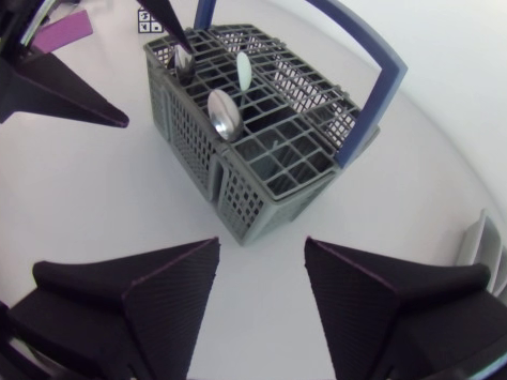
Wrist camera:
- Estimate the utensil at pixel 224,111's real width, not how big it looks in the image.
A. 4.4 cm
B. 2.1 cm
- B.
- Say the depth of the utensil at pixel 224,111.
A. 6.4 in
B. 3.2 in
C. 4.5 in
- A.
